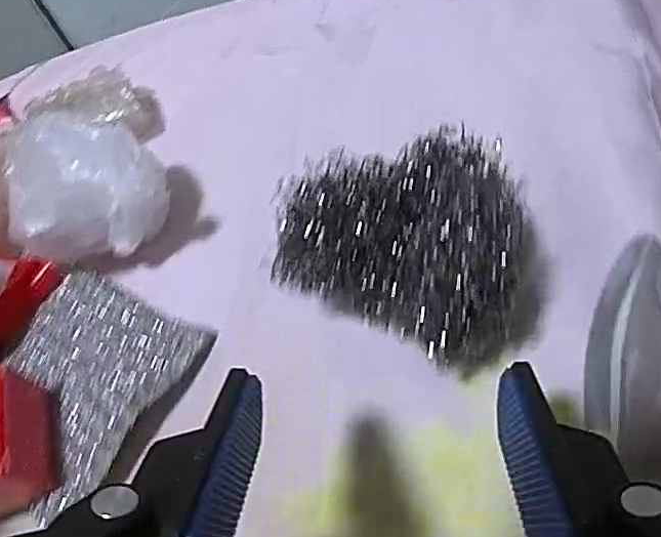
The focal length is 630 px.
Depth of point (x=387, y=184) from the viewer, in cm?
Approximately 16.7cm.
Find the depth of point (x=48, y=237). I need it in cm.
Approximately 21.3cm.
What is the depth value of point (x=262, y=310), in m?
Approximately 0.201m.
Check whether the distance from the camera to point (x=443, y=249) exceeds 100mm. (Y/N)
Y.
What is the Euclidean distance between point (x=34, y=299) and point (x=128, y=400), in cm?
Approximately 6.8cm.
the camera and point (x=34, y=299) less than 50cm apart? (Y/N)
Y.
